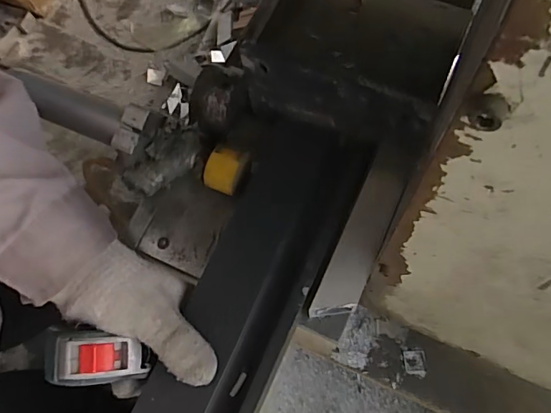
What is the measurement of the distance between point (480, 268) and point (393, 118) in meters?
0.13

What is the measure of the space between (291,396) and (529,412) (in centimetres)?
36.9

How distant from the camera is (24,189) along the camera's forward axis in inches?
12.89

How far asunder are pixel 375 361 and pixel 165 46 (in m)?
1.24

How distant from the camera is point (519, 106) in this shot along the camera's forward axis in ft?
0.43

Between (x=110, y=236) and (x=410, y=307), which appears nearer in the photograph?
(x=110, y=236)

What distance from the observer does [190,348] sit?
32.1cm

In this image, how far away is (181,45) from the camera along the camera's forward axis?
1.50 meters

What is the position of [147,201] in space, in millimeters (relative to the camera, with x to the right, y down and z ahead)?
(-113, -4, 418)

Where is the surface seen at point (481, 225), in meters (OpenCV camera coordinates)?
(0.094, 0.009, 0.211)

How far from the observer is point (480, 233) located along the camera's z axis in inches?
8.69

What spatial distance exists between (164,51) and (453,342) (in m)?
1.33

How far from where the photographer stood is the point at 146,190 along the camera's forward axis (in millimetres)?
407

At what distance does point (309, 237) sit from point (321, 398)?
532 millimetres

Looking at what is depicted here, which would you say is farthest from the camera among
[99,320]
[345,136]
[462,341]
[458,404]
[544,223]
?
[458,404]

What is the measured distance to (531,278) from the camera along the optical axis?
24.1cm

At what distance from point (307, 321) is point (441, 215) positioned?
0.601ft

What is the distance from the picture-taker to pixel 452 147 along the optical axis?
0.549 ft

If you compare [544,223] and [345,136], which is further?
[345,136]

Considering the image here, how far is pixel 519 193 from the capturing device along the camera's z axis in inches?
6.89

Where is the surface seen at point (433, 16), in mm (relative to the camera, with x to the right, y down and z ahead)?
(193, -232, 568)

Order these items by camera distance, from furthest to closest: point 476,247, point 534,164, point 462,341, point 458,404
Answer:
1. point 458,404
2. point 462,341
3. point 476,247
4. point 534,164

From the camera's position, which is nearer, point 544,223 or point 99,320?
point 544,223
